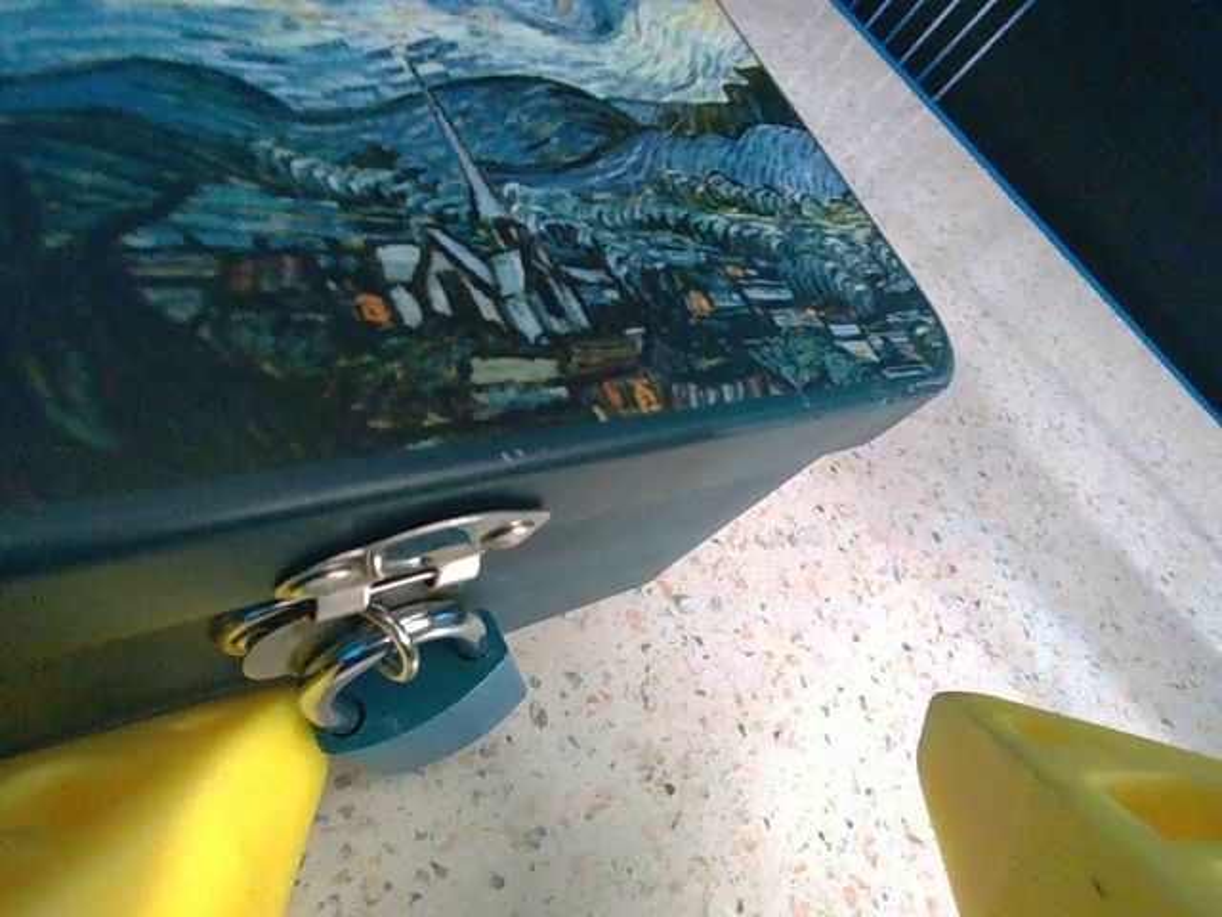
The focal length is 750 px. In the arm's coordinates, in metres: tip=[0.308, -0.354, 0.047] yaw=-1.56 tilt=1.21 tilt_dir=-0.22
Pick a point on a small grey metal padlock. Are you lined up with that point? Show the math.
Small grey metal padlock: pixel (428, 703)
Going straight down, the gripper lands at: (507, 791)
Error right in the picture: about -0.022 m
Error up in the picture: about 0.002 m
Picture right, in the arm's axes = (cos(yaw), sin(yaw)) = (cos(-1.56), sin(-1.56)) = (0.011, -1.000)
Picture up, in the arm's axes = (-sin(yaw), cos(yaw)) = (1.000, 0.011)
Move = error right * picture right + error up * picture up = -0.022 * (0.011, -1.000) + 0.002 * (1.000, 0.011) = (0.002, 0.022) m
New position = tip + move = (0.308, -0.354) + (0.002, 0.022) = (0.310, -0.332) m
Length of the move = sqrt(0.002^2 + 0.022^2) = 0.022 m
Lined up (within 0.02 m)? 0.022 >= 0.02, so no
